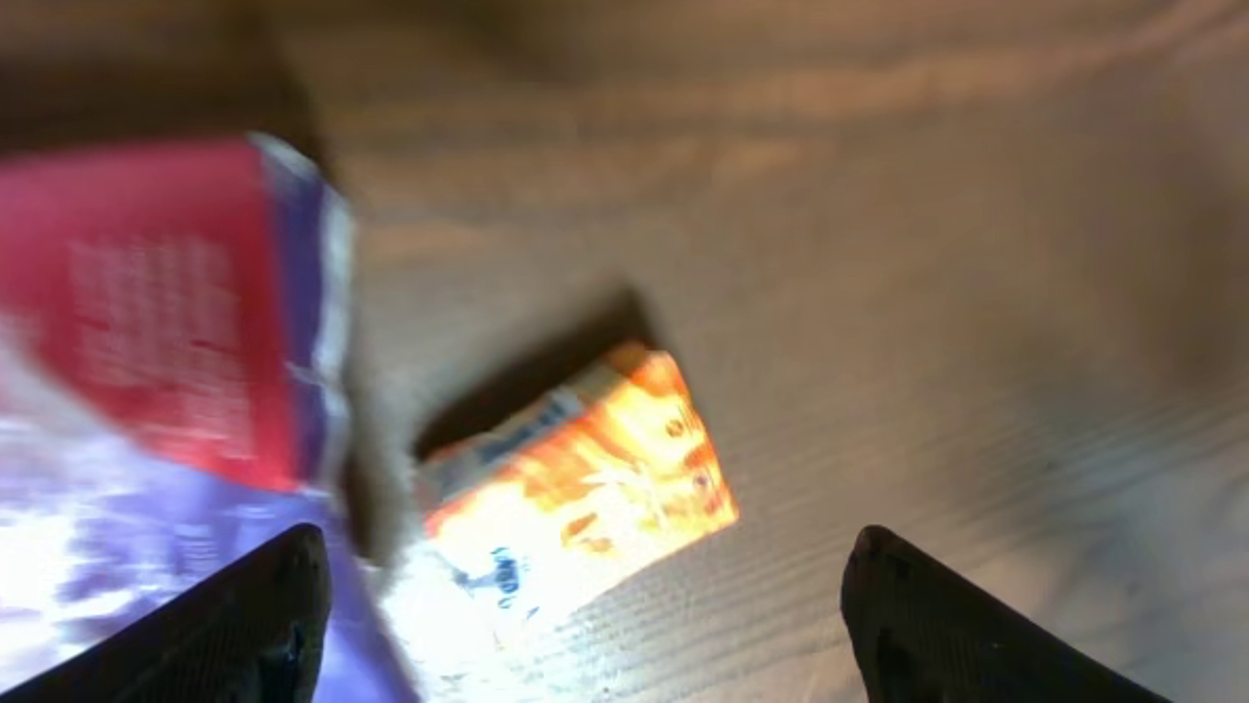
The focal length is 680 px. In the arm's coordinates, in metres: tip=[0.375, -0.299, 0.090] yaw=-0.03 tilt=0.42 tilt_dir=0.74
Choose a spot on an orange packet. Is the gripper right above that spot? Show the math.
Orange packet: pixel (574, 494)
Spot straight below the gripper: (471, 391)
Error right in the picture ≈ 0.020 m
Error up in the picture ≈ -0.018 m
Picture right, in the arm's axes = (cos(yaw), sin(yaw)) = (cos(-0.03), sin(-0.03)) = (1.000, -0.030)
Picture up, in the arm's axes = (-sin(yaw), cos(yaw)) = (0.030, 1.000)
Move = error right × picture right + error up × picture up = 0.020 × (1.000, -0.030) + (-0.018) × (0.030, 1.000) = (0.019, -0.019) m
New position = tip + move = (0.375, -0.299) + (0.019, -0.019) = (0.394, -0.318) m
Length of the move = √(0.019² + (-0.019)²) = 0.027 m
Lined up (within 0.02 m)? 0.027 ≥ 0.02, so no
